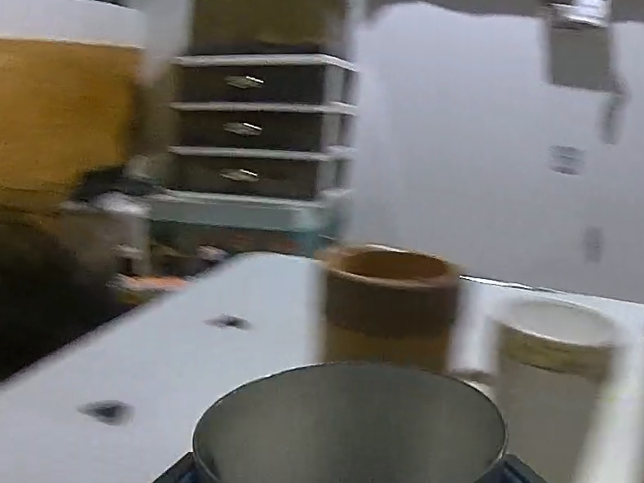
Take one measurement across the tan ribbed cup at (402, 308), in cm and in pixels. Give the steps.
Physical size: about 5.8 cm
Edges: (322, 301), (455, 314)
Apparent size = sqrt((455 - 322)^2 + (314 - 301)^2) = 134 px
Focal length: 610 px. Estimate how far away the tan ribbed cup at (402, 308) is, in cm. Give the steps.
Distance = focal length * physical size / apparent size = 610 * 5.8 / 134 = 26.4 cm
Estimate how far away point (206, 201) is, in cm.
110.3
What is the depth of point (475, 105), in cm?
118.8
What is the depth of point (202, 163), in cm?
114.9
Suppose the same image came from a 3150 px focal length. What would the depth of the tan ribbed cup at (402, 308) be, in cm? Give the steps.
Distance = focal length * physical size / apparent size = 3150 * 5.8 / 134 = 136.3 cm
